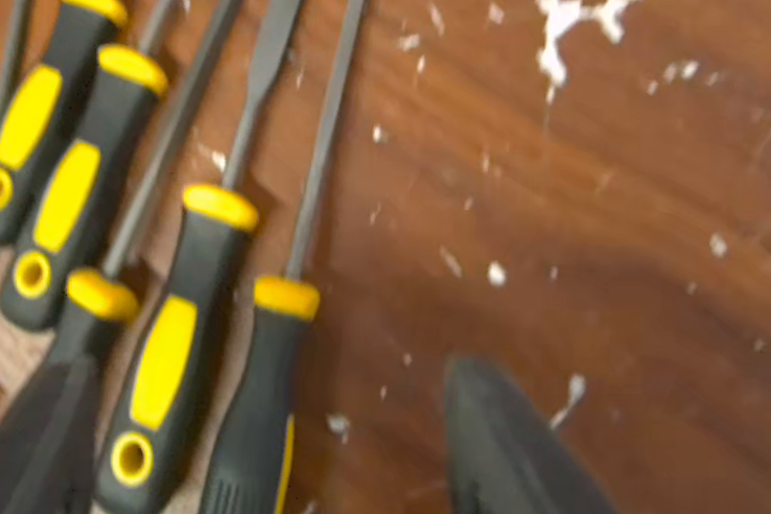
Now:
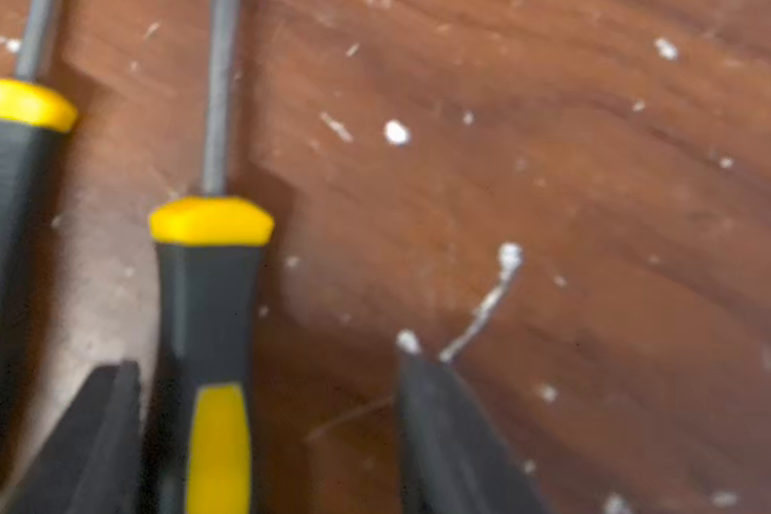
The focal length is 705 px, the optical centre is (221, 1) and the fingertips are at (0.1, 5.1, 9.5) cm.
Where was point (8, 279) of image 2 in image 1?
[207, 333]
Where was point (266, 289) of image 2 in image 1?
[385, 375]
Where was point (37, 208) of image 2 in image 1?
[226, 284]
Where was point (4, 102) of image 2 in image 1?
[214, 204]
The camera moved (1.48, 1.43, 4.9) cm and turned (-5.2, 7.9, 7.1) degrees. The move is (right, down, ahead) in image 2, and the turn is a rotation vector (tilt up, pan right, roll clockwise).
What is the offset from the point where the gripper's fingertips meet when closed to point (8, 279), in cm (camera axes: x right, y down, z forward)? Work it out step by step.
Match in image 1: (207, 333)
Lens distortion: small
With the camera's turn undone = (207, 333) rotated by (5.2, -7.9, -7.1) degrees = (148, 265)
Parallax in x = 148 - 8 = 140 px
Pixels from centre = 148 - 221 = -73 px
Depth = (focal length * move right - pixels from centre * move ahead) / parallax = (705 * 1.48 - (-73) * 4.9) / 140 = (1043.4 - (-357.7)) / 140 = 1401.1 / 140 = 10.0 cm
Right of the camera: about -3.0 cm
Down from the camera: about 3.7 cm
From the fingertips = (right, down, depth) - fingertips = (-3.0, 3.7, 10.0) - (0.1, 5.1, 9.5) = (-3.1, -1.4, 0.5) cm
Between the fingers? maybe
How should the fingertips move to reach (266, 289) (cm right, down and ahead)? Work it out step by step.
Match in image 1: (385, 375)
Lens distortion: small, but non-square pixels can throw off triangulation
Depth: about 10.9 cm
Right of the camera: about 0.7 cm
Down from the camera: about 4.1 cm
From the fingertips = (right, down, depth) - fingertips = (0.7, 4.1, 10.9) - (0.1, 5.1, 9.5) = (0.6, -1.0, 1.4) cm
Between the fingers? no
